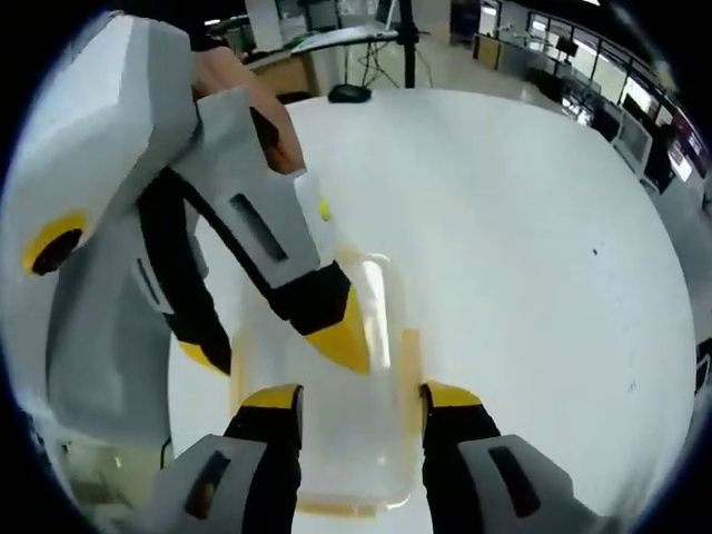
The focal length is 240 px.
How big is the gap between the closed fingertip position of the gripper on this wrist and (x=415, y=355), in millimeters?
80

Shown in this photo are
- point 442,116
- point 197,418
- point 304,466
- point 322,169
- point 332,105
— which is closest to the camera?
point 304,466

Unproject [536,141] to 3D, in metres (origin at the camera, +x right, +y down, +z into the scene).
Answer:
(0.371, -0.276, 0.331)

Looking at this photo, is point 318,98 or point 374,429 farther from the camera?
point 318,98

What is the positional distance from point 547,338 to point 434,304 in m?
0.137

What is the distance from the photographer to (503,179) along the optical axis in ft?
0.920

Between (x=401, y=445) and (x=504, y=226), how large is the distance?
263mm

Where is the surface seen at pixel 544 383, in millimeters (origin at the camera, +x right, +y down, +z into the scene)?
(187, 111, 164)

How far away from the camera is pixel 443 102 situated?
39.8 cm

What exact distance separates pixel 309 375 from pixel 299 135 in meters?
0.392

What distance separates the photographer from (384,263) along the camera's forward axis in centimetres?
23.8

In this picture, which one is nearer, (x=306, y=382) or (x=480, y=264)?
(x=306, y=382)

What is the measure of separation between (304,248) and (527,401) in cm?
24.1

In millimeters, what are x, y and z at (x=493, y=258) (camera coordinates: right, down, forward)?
(146, -16, 228)

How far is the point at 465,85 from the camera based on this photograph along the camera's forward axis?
4.362 ft

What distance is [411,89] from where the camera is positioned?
17.32 inches

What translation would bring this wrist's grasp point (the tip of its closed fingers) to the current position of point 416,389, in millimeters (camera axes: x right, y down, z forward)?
(38, 46, 55)

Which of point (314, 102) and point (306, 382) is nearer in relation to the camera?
point (306, 382)

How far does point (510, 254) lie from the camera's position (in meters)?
0.229

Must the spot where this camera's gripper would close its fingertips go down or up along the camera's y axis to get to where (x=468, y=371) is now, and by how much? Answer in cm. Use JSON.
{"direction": "down", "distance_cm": 3.3}

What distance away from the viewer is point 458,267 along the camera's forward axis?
0.228m

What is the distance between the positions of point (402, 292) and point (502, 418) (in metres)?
0.162

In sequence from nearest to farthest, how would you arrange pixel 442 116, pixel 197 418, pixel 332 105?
pixel 197 418 < pixel 442 116 < pixel 332 105

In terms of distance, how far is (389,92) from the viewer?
17.00 inches

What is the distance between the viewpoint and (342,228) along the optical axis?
0.857 ft

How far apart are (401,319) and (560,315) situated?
18.8 centimetres

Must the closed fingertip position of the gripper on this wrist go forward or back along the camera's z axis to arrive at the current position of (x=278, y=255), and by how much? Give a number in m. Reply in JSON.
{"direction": "back", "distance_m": 0.059}
